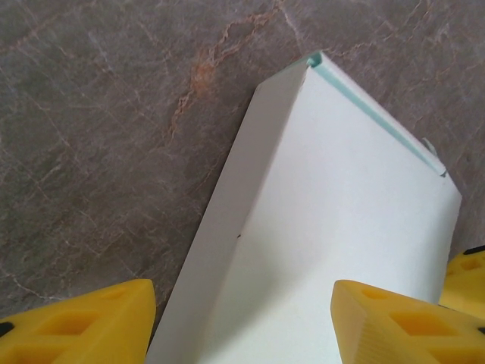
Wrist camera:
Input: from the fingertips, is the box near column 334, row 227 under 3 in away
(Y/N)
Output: Y.
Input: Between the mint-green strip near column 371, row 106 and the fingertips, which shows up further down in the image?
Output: The fingertips.
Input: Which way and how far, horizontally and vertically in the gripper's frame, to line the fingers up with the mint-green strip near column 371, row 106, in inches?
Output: right: 2.1; up: 1.8
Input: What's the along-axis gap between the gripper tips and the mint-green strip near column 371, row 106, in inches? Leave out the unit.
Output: 2.2
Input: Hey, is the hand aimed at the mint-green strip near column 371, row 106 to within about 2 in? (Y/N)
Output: N.
